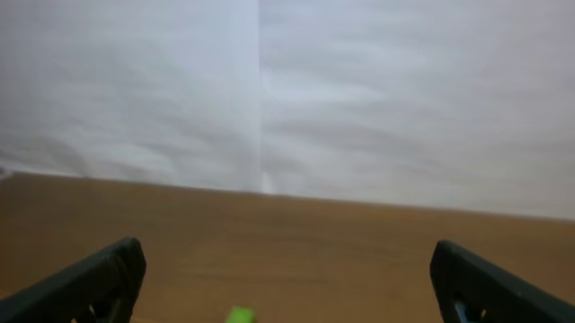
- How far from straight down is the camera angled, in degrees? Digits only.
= 70
